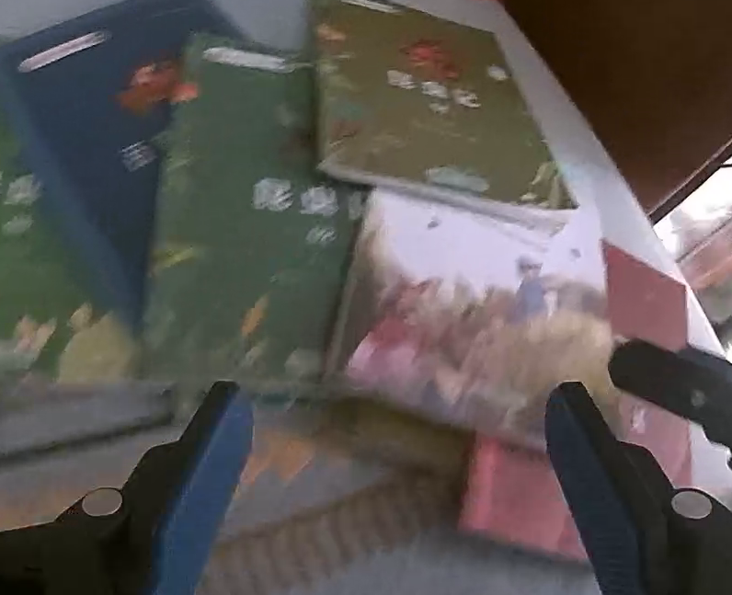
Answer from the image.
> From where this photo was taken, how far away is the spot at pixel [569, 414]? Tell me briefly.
Roughly 0.102 m from the viewpoint.
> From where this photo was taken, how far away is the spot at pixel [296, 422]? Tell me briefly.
Roughly 0.253 m from the viewpoint.
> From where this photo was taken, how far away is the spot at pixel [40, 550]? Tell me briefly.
Roughly 0.071 m from the viewpoint.
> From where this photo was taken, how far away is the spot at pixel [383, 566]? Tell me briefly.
Roughly 0.235 m from the viewpoint.
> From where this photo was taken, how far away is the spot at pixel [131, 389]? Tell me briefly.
Roughly 0.233 m from the viewpoint.
